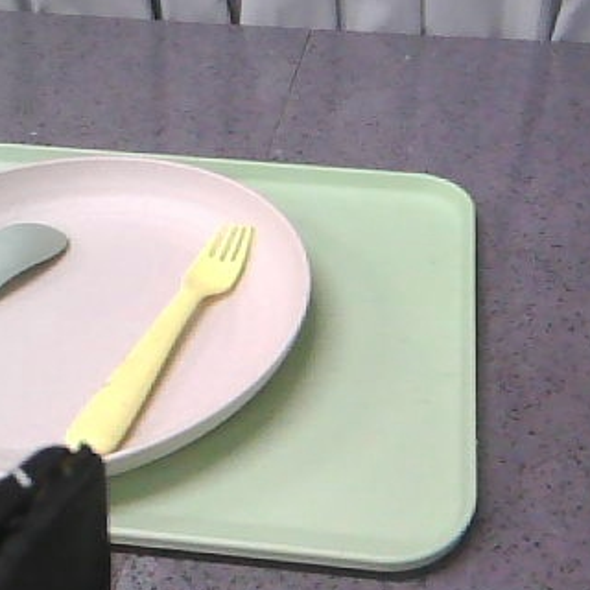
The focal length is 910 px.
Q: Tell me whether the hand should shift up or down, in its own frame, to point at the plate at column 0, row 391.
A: down
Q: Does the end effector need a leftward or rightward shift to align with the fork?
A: left
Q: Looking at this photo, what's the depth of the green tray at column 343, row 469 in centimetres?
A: 37 cm
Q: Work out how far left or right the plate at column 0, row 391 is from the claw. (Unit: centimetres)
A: left: 15 cm
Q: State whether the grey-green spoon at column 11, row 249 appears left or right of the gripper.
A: left
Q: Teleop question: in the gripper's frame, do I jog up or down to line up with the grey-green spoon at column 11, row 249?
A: down
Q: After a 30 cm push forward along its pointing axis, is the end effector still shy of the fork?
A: no
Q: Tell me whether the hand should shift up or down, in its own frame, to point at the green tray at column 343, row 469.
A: down
